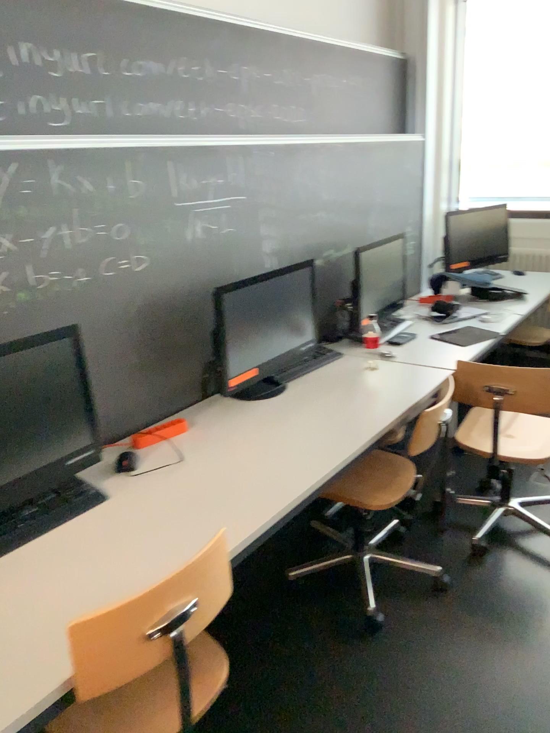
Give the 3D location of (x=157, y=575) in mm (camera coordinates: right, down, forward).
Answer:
(-253, 473, 1327)

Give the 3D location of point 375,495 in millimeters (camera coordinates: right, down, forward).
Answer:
(361, 487, 2166)

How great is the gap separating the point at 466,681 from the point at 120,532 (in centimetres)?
120

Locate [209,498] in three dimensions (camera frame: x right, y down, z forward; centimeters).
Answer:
(-17, 37, 163)

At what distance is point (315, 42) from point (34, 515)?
2.36 m

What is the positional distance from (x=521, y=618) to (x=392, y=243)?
1733mm

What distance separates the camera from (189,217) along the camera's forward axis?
84.3 inches

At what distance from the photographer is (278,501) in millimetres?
1583

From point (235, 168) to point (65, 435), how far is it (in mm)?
1229

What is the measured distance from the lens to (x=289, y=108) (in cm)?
270

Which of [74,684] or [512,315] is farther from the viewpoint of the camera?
[512,315]

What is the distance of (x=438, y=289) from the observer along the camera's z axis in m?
3.47

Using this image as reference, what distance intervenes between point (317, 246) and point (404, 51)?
1.52m

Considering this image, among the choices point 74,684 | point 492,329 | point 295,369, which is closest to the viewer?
point 74,684

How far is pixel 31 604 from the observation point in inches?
48.8

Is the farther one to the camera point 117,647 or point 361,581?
point 361,581

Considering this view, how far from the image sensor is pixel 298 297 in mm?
2357

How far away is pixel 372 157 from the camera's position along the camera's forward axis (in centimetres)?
314

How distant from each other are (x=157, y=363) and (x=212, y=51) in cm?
118

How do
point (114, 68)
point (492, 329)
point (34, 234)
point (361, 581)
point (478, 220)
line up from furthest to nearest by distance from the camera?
point (478, 220) → point (492, 329) → point (361, 581) → point (114, 68) → point (34, 234)

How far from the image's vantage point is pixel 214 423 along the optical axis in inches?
82.6

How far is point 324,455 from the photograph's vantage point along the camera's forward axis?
5.99 feet

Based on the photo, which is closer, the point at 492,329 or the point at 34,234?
the point at 34,234
